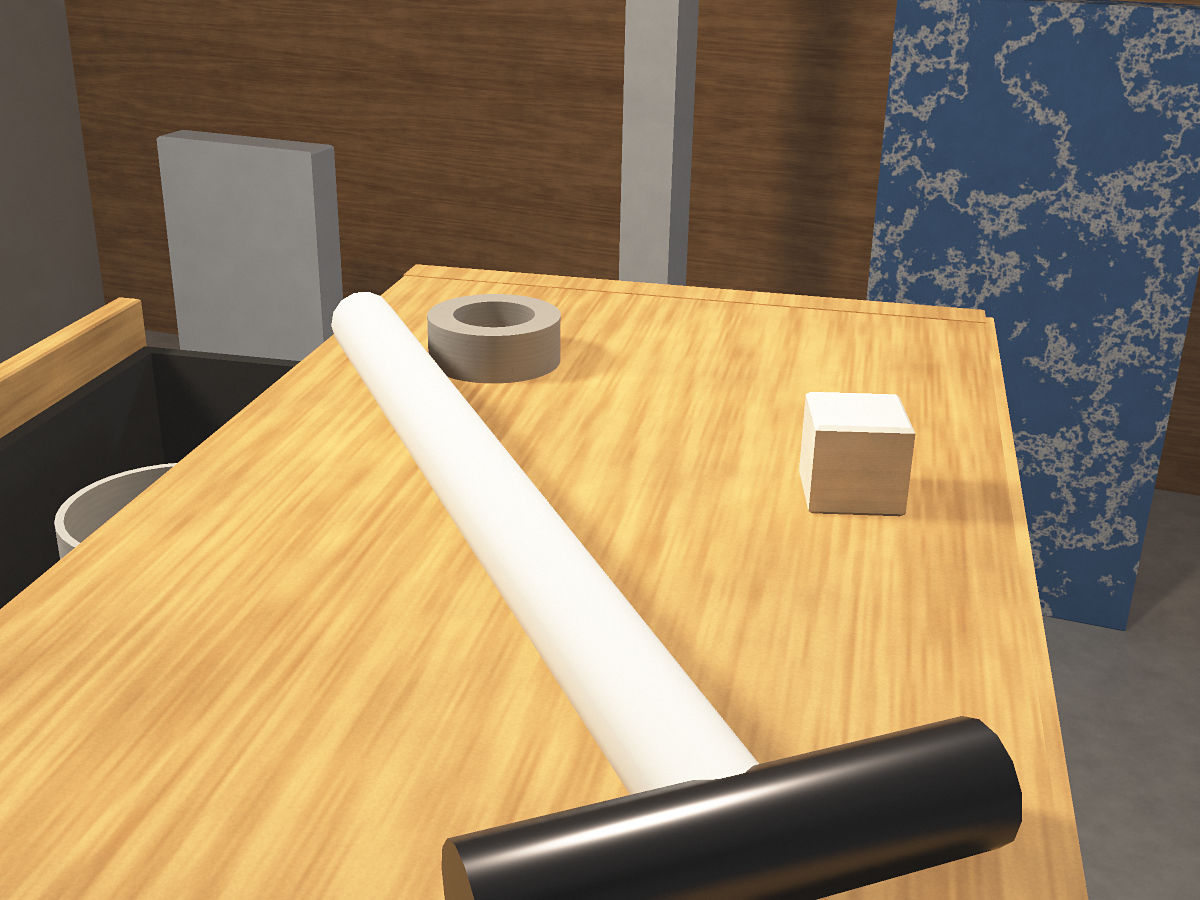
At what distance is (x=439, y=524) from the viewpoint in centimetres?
40.8

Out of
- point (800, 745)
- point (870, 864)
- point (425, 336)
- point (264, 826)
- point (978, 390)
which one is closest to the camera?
point (870, 864)

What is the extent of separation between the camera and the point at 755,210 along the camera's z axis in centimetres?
354.6

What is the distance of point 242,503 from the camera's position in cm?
41.9

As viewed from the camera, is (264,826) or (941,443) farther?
(941,443)

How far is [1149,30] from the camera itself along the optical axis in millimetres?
2378

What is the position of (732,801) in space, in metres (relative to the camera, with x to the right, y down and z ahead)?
(0.024, 0.065, 0.251)

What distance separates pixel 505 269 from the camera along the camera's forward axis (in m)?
3.869

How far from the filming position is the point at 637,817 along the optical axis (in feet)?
0.808

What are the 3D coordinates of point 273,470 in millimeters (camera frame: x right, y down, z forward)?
(-106, 7, 441)

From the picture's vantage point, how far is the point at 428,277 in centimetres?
63.9

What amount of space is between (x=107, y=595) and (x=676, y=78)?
2076mm

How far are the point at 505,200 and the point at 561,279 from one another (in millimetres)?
3218

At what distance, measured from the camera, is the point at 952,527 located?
0.413 meters

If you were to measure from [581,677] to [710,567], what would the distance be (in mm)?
94

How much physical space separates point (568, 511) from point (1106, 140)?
2.325 meters

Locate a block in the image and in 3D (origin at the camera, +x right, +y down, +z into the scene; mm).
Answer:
[856,454], at (77, 1, 410)

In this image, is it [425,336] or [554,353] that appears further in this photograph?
[425,336]
